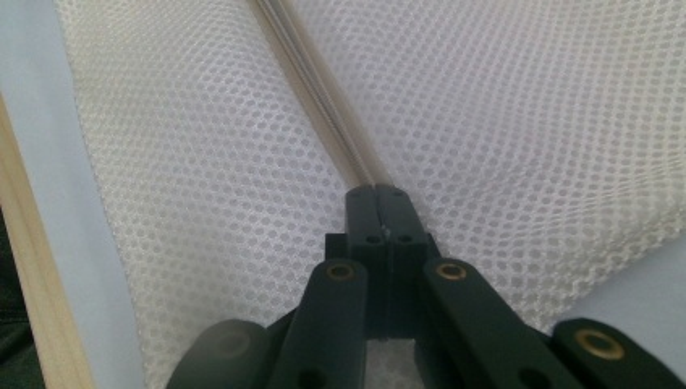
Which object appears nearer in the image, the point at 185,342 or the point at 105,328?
the point at 185,342

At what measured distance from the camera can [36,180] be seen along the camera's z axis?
16.0cm

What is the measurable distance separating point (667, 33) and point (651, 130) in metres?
0.07

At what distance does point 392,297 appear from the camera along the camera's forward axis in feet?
0.26

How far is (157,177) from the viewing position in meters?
0.12

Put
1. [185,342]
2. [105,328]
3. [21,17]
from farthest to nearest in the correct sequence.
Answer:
[21,17]
[105,328]
[185,342]

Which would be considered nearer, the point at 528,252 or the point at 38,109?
the point at 528,252

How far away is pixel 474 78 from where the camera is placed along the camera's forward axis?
0.13 meters

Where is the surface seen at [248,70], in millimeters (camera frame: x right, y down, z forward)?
(-40, -52, 149)

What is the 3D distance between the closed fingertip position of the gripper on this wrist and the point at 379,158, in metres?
0.02

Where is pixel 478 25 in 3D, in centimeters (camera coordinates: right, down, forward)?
(5.9, -7.4, 15.3)

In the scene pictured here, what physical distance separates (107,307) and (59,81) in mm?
121

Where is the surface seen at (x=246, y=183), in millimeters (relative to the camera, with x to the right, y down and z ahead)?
(-30, -3, 112)

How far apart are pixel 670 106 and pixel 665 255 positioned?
0.05 m

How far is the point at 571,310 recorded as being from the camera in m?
0.09

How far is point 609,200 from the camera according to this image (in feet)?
0.31

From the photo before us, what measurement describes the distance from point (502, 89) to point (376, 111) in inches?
1.83

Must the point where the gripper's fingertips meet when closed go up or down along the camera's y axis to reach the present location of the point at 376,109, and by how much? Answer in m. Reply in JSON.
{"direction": "up", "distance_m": 0.038}

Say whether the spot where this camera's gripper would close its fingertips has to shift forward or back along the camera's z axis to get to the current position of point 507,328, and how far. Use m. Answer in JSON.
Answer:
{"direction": "back", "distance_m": 0.057}

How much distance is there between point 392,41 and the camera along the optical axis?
0.485 feet

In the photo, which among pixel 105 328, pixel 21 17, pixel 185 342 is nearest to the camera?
pixel 185 342

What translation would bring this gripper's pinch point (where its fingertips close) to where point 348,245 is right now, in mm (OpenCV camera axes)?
(-7, 5, -32)

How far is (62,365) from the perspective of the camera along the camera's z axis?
0.13 meters

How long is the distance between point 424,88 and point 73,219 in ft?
0.52

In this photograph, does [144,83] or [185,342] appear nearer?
[185,342]

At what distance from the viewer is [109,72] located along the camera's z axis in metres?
0.17
